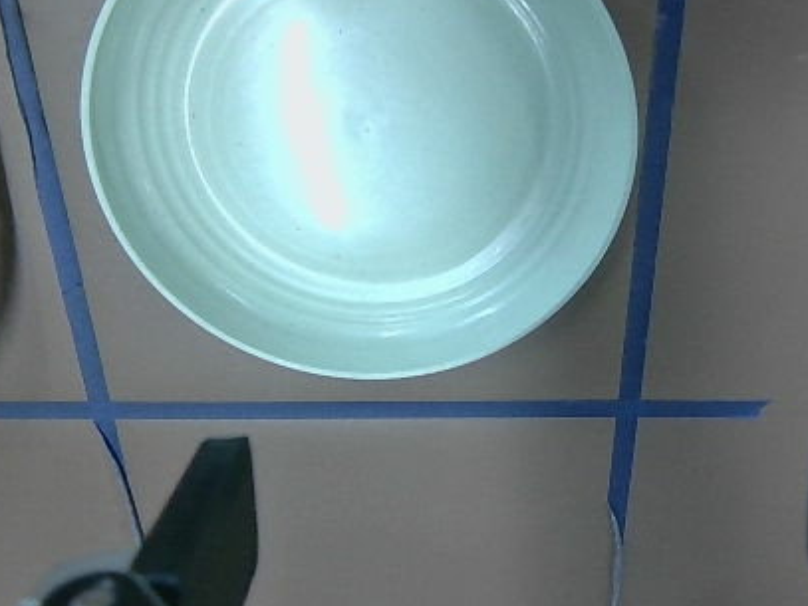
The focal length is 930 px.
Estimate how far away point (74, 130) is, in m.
0.351
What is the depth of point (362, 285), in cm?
37.4
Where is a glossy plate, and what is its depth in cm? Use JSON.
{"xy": [362, 112], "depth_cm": 34.2}
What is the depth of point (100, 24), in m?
0.305
